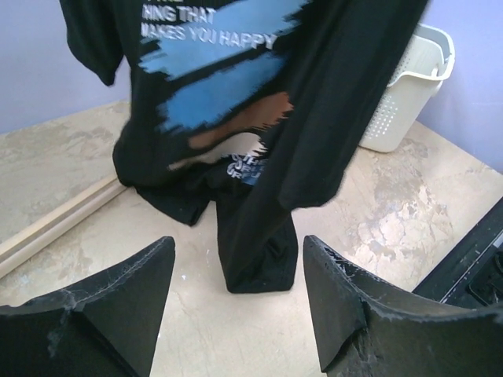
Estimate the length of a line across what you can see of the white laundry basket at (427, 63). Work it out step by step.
Real size ≈ 30.2 cm
Opposite edges: (382, 151), (443, 31)
Size in the image = √((443 − 382)² + (151 − 31)²) = 135 px
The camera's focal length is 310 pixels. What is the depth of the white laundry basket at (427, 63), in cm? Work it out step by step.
Distance from the camera = focal length × real size / size in the image = 310 × 30.2 / 135 = 69.3 cm
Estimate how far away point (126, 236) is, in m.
0.49
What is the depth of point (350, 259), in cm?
50.4
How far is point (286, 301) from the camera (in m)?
0.45
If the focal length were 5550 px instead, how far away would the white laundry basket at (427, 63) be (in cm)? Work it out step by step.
Distance from the camera = focal length × real size / size in the image = 5550 × 30.2 / 135 = 1241.6 cm
